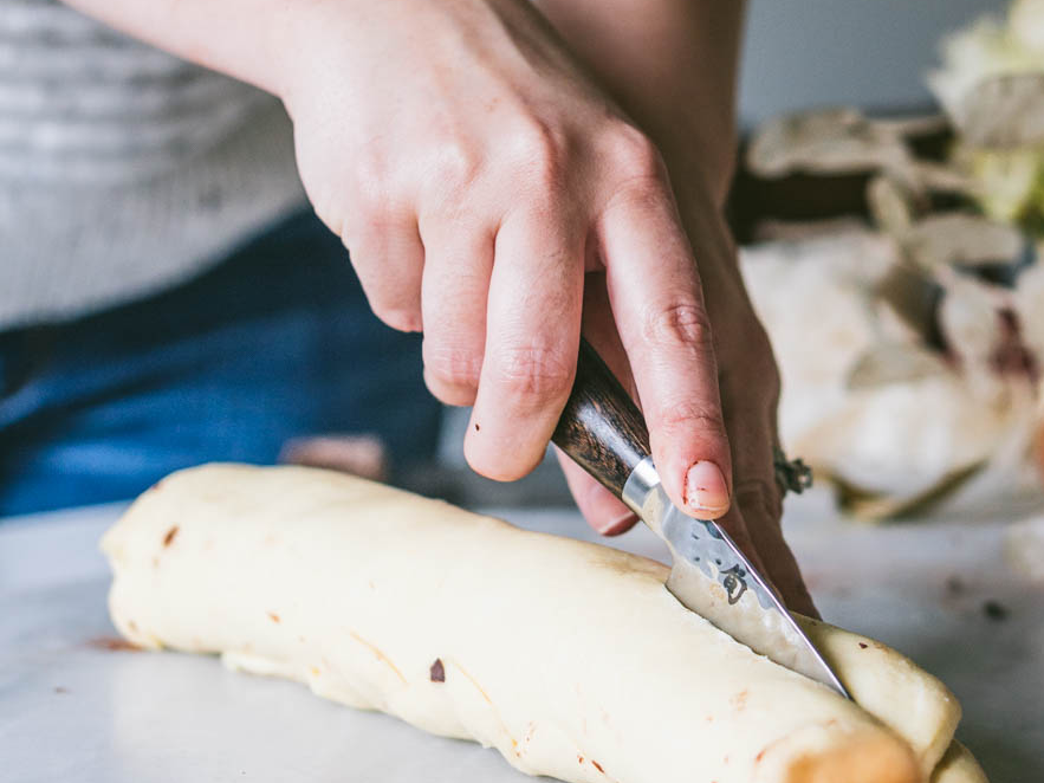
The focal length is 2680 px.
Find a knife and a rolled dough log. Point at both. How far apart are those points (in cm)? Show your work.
Knife: at (688, 537), depth: about 73.9 cm
Rolled dough log: at (513, 646), depth: about 76.1 cm
Offset in the image plane: about 6.0 cm
Depth offset = 76.1 - 73.9 = 2.2 cm
Straight-line distance = sqrt(offset in the image plane^2 + depth offset^2) = sqrt(6.0^2 + 2.2^2) = 6.4 cm
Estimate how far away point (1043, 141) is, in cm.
104.4
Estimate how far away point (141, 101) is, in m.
1.010
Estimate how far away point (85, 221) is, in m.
1.024
